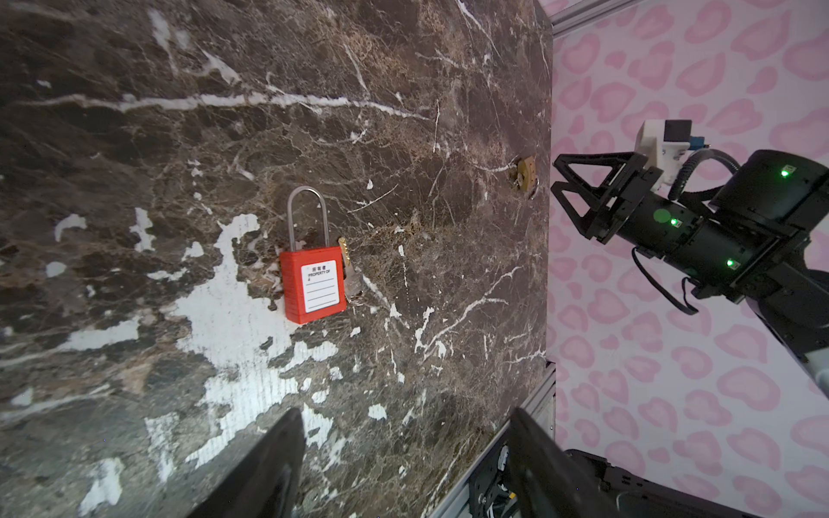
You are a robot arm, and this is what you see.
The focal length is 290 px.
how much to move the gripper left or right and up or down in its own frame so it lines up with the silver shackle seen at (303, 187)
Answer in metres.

0.065 metres left / 0.040 metres up

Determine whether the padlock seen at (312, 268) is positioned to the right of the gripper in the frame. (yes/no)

no

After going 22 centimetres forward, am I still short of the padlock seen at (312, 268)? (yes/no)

no

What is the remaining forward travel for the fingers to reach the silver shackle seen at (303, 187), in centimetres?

roughly 13.5 centimetres

